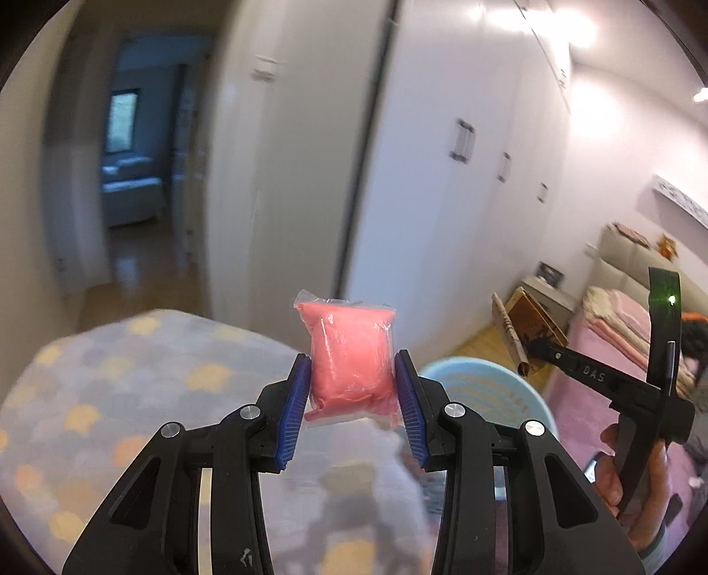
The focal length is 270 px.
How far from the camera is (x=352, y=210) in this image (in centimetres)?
57.0

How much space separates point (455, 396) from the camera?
471mm

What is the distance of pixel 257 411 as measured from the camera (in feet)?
0.244

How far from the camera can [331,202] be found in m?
0.607

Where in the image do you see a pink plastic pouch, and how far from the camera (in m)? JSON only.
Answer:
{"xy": [350, 354], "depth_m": 0.117}

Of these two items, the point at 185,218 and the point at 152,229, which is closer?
the point at 185,218

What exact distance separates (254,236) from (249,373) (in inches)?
32.62

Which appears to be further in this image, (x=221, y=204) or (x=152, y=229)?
(x=152, y=229)

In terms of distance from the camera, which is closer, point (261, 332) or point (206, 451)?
point (206, 451)

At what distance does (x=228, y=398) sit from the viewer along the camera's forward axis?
278mm

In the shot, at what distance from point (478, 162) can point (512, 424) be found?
789 millimetres

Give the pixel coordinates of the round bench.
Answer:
[111,398]

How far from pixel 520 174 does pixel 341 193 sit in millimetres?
1038

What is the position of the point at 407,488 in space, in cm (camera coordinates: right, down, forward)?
(5.5, 20.1, 22.5)

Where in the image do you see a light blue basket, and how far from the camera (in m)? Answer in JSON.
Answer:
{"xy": [487, 389], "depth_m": 0.452}

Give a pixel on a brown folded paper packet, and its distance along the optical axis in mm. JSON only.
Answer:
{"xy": [527, 327], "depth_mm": 228}

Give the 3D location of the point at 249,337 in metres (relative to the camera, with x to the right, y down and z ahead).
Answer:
(-0.152, 0.064, 0.372)

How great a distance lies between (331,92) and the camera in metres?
0.525

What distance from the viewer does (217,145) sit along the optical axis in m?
0.759

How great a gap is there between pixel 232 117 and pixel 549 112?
67.13 inches

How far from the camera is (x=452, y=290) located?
3.639ft
